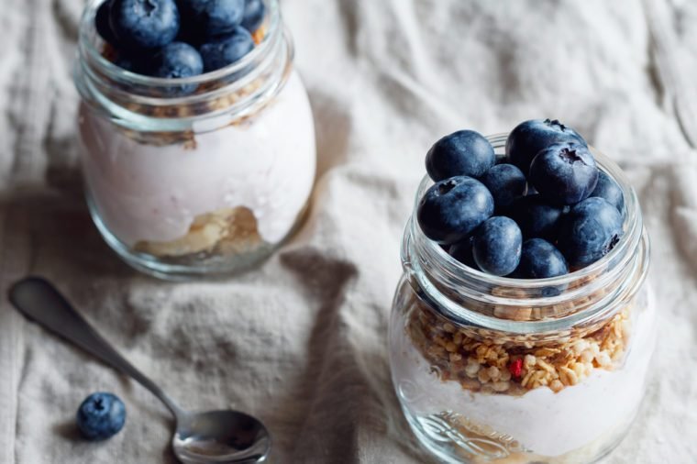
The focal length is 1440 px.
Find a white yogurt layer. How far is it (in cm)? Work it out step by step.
Position in the image: (541, 403)
Edge pixels: (407, 405), (642, 391)
Size in pixels = sqrt((642 - 407)^2 + (405 - 391)^2) = 235 px
Real size ≈ 6.3 cm
Depth = focal length * real size / size in pixels = 1440 * 6.3 / 235 = 38.6 cm
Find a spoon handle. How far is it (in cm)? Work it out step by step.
Position in the image: (75, 328)
Edge pixels: (16, 282), (182, 413)
Size in pixels = sqrt((182 - 16)^2 + (413 - 282)^2) = 211 px
Real size ≈ 6.9 cm
Depth = focal length * real size / size in pixels = 1440 * 6.9 / 211 = 47.1 cm
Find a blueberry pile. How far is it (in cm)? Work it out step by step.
Position in the image: (521, 202)
Edge pixels: (427, 191), (622, 213)
Size in pixels = sqrt((622 - 427)^2 + (213 - 191)^2) = 196 px
Real size ≈ 5.0 cm
Depth = focal length * real size / size in pixels = 1440 * 5.0 / 196 = 36.7 cm
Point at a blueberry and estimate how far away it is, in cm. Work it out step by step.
Position in the image: (536, 140)
Edge pixels: (506, 151), (570, 127)
Size in pixels = sqrt((570 - 506)^2 + (151 - 127)^2) = 68 px
Real size ≈ 1.8 cm
Depth = focal length * real size / size in pixels = 1440 * 1.8 / 68 = 38.1 cm
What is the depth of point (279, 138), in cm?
46.0
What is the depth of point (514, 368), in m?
0.372
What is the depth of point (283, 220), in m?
0.482
